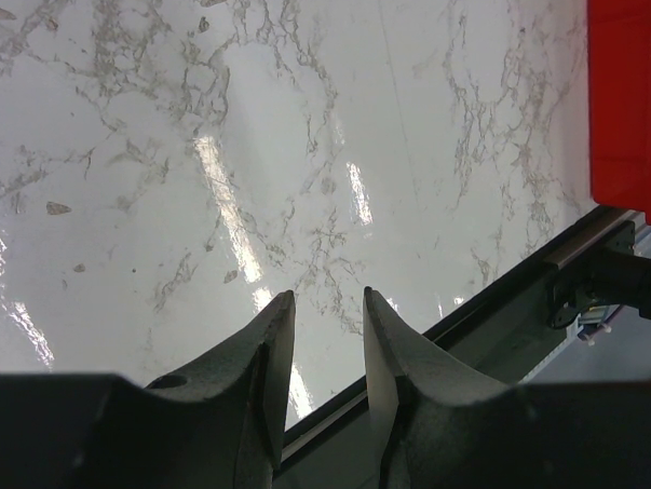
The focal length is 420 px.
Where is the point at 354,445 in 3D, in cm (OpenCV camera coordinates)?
(2.6, 17.7, 37.1)

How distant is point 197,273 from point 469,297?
0.275 metres

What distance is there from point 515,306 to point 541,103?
21.6 cm

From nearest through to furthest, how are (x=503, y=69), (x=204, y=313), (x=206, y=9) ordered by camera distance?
(x=206, y=9)
(x=204, y=313)
(x=503, y=69)

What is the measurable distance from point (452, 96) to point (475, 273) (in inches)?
6.79

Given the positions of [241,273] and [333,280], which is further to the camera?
[333,280]

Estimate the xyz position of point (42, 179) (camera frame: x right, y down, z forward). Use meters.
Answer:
(-0.142, -0.033, 0.213)

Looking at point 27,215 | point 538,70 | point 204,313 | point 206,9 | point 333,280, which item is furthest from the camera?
point 538,70

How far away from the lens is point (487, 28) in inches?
14.10

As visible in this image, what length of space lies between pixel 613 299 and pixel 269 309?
54.0cm

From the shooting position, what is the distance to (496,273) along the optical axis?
1.437 ft

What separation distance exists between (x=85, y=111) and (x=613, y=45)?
481 millimetres

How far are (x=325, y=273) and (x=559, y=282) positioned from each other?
1.082ft

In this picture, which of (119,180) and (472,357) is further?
(472,357)

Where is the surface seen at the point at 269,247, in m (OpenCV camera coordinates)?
(-0.038, 0.002, 0.289)

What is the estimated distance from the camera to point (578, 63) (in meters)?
0.440

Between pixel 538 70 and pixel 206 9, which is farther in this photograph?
pixel 538 70

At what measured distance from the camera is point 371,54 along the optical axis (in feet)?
0.989

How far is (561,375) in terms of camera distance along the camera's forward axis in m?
0.561

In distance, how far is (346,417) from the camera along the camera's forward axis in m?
0.365

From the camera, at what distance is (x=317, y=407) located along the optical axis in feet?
1.126

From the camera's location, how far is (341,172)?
308 millimetres

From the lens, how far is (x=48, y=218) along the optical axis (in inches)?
8.55
